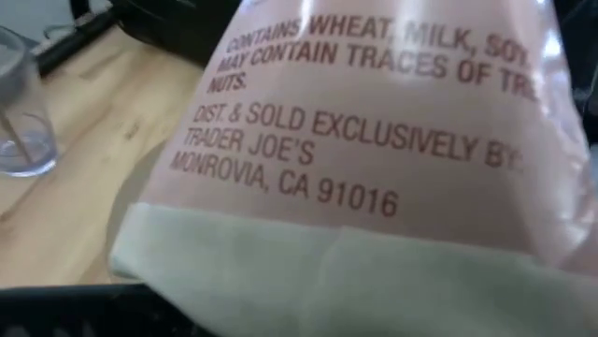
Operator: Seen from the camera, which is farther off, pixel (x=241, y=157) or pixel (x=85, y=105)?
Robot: pixel (x=85, y=105)
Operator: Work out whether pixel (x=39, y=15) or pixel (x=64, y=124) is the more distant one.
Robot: pixel (x=39, y=15)
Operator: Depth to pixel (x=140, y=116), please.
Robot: 45.2 centimeters
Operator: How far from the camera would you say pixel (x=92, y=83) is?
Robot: 45.7 centimeters
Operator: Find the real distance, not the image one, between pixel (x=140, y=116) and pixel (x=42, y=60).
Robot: 15.8 centimeters
